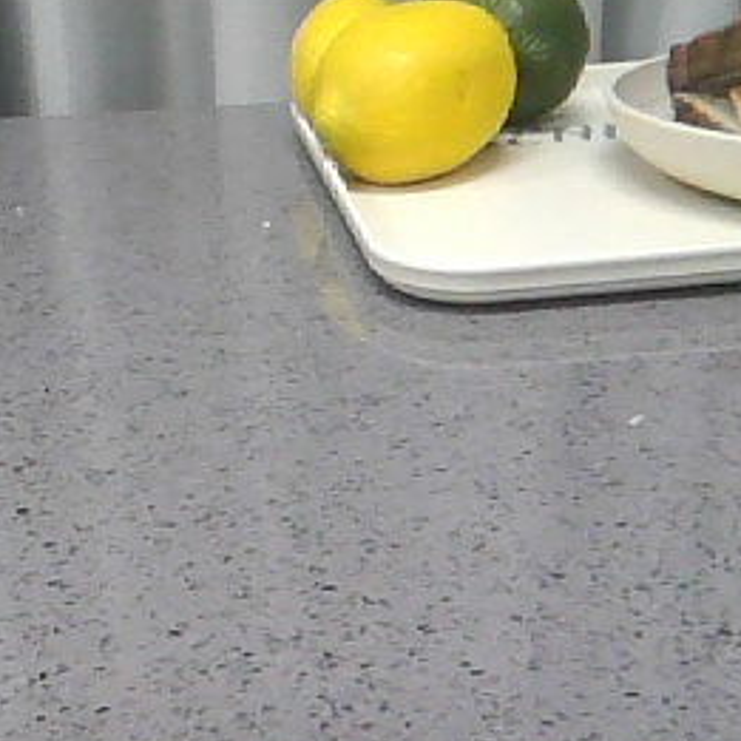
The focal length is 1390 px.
**Estimate the lemon at (415, 78)'s real width, not how big it looks in the image.
1. 1.8 cm
2. 3.6 cm
3. 7.3 cm
4. 0.9 cm**
3

**Report the depth value at the white tray at (555, 214).
1. 48.5 cm
2. 103.3 cm**
1

**i need the depth for the lemon at (415, 78)
1. 49.3 cm
2. 311.5 cm
3. 91.1 cm
4. 168.4 cm**
1

